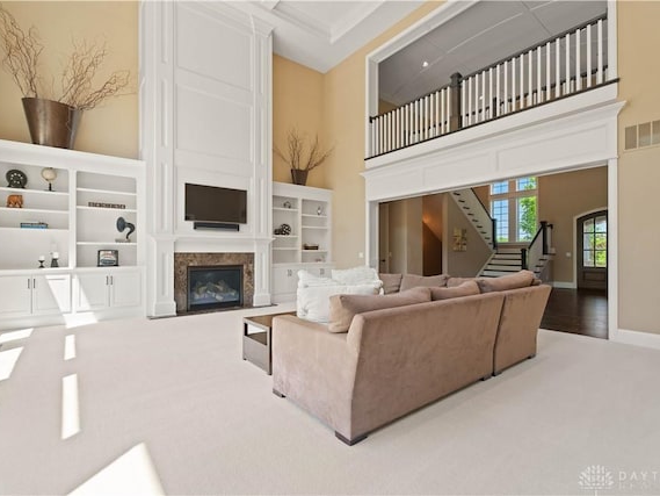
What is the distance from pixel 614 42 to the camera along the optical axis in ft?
13.5

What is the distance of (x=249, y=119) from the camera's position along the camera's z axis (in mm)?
6679

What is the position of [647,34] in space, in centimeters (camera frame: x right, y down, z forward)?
(367, -246, 386)

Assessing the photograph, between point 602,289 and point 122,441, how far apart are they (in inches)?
455

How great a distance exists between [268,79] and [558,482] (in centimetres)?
732

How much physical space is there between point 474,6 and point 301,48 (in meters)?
3.57

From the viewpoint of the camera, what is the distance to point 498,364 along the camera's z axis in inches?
115

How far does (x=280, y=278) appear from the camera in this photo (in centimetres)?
729

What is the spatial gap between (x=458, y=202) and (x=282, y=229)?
5.59 m

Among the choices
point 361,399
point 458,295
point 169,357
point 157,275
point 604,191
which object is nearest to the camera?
point 361,399

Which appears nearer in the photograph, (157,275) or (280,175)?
(157,275)

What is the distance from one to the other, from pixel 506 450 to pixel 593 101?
4411 mm

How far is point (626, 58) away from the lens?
13.2 ft

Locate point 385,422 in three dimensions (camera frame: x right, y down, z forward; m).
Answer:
(0.34, 1.05, 2.04)

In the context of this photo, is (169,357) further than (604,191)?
No

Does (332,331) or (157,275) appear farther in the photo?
(157,275)

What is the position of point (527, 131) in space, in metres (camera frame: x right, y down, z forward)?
(2.80, -1.65, 4.79)

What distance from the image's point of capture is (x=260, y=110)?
22.3 feet

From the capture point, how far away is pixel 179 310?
5.87m

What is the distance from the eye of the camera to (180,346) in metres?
3.85

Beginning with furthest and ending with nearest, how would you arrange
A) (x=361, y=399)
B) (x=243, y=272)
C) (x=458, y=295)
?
(x=243, y=272), (x=458, y=295), (x=361, y=399)

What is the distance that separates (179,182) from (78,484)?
504 cm

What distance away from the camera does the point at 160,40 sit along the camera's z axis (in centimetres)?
570
